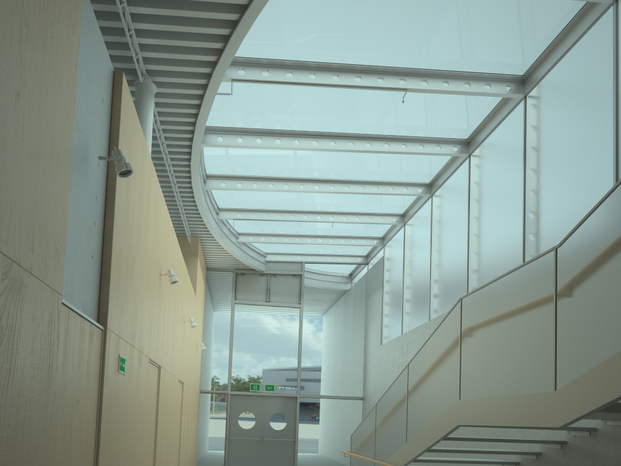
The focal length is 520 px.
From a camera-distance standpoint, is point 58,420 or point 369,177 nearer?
point 58,420

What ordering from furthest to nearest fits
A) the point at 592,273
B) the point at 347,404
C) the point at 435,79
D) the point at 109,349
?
the point at 347,404 → the point at 435,79 → the point at 109,349 → the point at 592,273

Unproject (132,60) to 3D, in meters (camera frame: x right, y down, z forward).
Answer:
(-1.98, -1.83, 6.54)

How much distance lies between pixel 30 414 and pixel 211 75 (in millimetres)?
5175

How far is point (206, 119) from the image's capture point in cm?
757

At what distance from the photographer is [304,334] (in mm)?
14913

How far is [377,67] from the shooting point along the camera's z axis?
760 centimetres

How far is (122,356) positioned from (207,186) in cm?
637

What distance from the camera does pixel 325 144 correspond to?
9.19 m

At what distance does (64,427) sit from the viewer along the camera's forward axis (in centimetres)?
297

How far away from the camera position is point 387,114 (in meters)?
8.70

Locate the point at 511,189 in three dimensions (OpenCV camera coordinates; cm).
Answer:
(285, -58, 783)

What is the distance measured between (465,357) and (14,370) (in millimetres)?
3836

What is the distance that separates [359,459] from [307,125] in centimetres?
546

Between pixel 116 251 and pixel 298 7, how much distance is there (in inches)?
144

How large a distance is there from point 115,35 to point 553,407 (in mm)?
5522

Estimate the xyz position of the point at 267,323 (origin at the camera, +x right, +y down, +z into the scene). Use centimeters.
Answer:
(-124, 254, 1487)

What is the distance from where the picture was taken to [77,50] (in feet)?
11.3

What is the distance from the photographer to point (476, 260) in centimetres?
857

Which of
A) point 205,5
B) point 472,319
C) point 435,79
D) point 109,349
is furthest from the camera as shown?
point 435,79

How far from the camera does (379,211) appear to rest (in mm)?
12548

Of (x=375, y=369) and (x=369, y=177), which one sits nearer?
(x=369, y=177)

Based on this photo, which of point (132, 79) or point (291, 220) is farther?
point (291, 220)
